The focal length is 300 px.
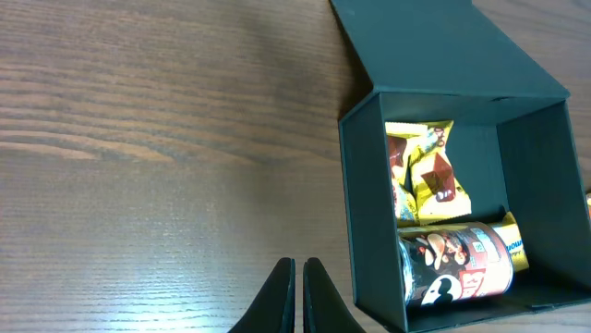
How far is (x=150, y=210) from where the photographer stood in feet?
0.84

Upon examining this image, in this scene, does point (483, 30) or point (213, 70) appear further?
point (483, 30)

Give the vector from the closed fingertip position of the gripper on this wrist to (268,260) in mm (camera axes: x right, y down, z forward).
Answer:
(-27, 51, 176)

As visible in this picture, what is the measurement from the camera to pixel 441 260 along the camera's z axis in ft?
0.76

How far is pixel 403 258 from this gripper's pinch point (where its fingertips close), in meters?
0.16

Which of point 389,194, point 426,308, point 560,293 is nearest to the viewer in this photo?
point 389,194

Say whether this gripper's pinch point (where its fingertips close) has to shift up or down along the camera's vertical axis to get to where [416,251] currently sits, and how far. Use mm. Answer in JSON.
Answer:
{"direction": "down", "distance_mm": 31}

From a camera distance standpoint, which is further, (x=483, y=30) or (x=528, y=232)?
(x=483, y=30)

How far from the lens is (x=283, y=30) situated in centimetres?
31.6

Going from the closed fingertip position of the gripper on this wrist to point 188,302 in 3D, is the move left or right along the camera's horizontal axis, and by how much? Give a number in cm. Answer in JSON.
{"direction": "left", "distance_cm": 9.1}

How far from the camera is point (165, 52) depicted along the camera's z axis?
282 mm

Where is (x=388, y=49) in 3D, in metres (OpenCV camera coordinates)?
(0.081, -0.106, 0.269)

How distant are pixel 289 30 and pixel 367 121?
14.0cm

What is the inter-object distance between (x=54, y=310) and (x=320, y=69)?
0.31 meters

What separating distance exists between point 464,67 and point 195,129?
0.26m

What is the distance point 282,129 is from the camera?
0.30m

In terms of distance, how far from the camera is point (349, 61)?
0.33 meters

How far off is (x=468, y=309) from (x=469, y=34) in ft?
0.90

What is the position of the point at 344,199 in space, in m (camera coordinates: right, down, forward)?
(0.046, 0.032, 0.297)

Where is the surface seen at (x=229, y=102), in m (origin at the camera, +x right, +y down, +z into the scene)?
(-0.067, -0.062, 0.288)

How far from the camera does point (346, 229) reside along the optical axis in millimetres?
294

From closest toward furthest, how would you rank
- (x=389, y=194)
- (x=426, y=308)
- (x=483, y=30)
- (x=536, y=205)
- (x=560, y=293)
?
(x=389, y=194), (x=426, y=308), (x=560, y=293), (x=536, y=205), (x=483, y=30)

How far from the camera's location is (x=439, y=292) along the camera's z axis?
23.0 centimetres

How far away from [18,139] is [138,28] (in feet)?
0.45

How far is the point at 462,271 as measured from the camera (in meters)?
0.23

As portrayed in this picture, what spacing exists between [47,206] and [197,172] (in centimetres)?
11.8

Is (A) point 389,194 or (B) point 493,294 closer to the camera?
(A) point 389,194
